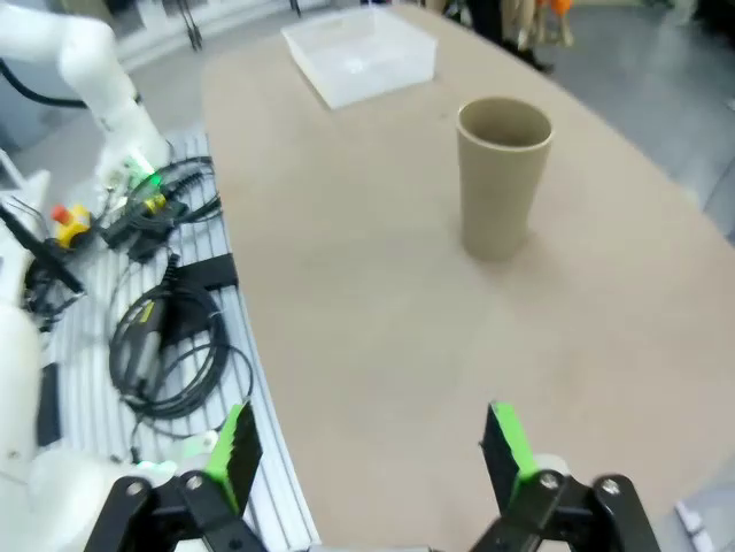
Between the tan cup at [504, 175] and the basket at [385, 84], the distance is forty-two centimetres.
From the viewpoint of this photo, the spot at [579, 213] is forty-six centimetres away.
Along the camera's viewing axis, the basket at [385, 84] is sixty-four centimetres out.
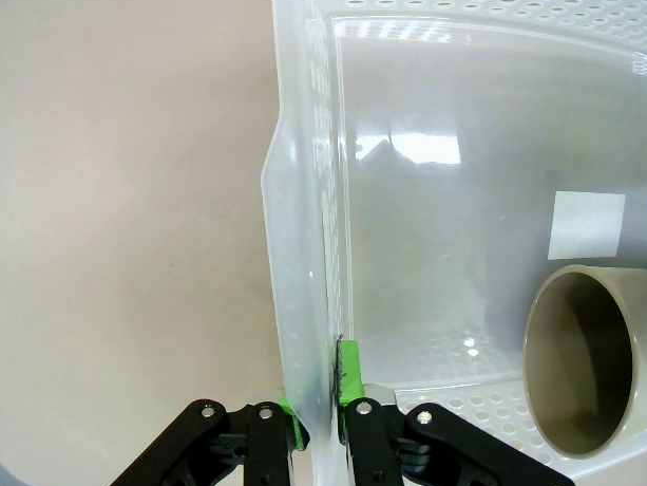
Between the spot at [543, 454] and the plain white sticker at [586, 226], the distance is twelve centimetres.
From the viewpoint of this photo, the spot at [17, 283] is twenty-one centimetres away.
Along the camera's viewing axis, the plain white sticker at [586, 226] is seventeen centimetres out.
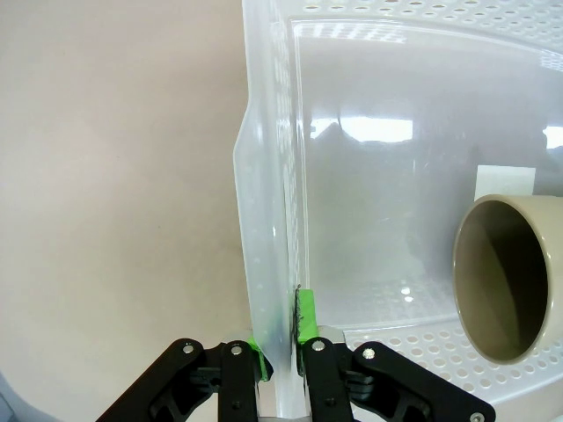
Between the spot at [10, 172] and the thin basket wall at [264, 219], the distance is twenty-five centimetres.
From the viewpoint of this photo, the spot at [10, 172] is twenty centimetres away.
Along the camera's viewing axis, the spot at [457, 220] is eighteen centimetres out.
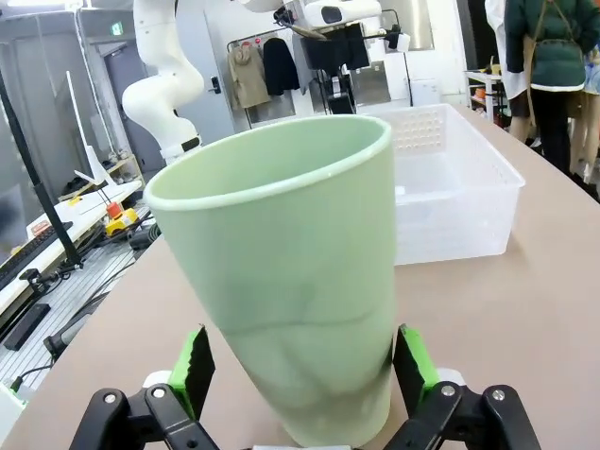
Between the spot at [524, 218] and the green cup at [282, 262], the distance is thirty-three centimetres.
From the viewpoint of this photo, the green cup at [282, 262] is eight centimetres away.
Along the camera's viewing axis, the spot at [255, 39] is three hundred seventy-three centimetres out.
